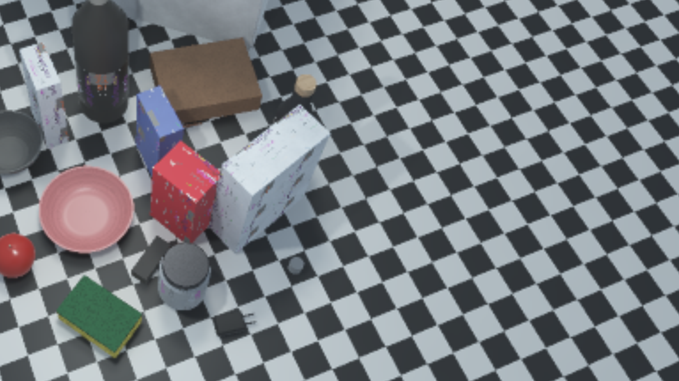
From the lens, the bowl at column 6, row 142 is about 133 centimetres away.
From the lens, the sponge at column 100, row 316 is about 121 centimetres away.
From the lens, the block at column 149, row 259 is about 128 centimetres away.
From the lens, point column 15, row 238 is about 121 centimetres away.
